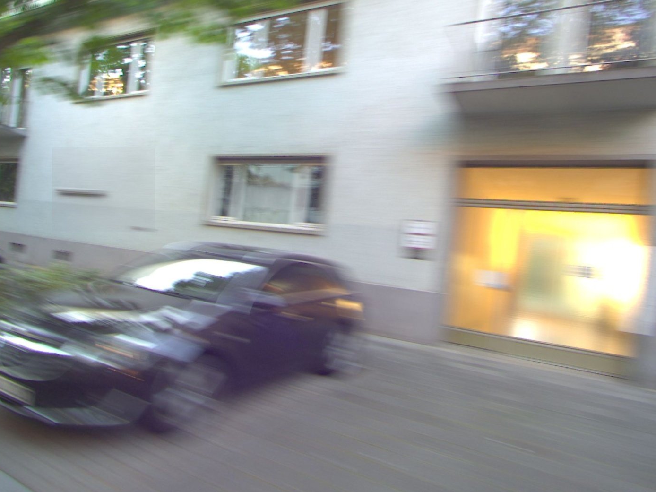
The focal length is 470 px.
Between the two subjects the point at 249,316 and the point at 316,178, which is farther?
the point at 316,178

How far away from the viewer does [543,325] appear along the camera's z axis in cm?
766

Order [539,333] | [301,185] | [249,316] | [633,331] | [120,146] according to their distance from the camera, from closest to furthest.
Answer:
[249,316] → [633,331] → [539,333] → [301,185] → [120,146]

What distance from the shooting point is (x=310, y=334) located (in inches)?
200

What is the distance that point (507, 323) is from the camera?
26.0 feet

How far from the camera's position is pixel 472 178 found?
1019 centimetres

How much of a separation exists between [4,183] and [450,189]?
16788mm

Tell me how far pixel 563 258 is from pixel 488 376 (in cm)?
251

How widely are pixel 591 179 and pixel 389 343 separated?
5704 millimetres

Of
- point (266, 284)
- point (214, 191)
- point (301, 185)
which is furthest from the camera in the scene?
point (214, 191)

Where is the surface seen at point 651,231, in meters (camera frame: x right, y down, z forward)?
(4.67, -0.20, 7.18)

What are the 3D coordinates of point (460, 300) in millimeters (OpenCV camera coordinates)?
(2797, 1132, 10166)

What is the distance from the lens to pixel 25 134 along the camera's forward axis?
14.2 metres

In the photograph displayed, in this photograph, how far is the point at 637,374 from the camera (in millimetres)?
6872

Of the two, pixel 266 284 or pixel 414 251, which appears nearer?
pixel 266 284

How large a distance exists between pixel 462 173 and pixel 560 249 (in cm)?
199

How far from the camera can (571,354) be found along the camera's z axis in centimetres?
747

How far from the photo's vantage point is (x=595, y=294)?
7400 mm

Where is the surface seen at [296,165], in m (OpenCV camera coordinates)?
(-0.70, -1.71, 10.29)

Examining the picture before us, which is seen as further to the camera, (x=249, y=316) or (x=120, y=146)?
(x=120, y=146)

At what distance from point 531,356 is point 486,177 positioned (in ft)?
15.2

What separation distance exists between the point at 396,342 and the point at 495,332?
5.31 feet

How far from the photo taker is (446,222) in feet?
26.7
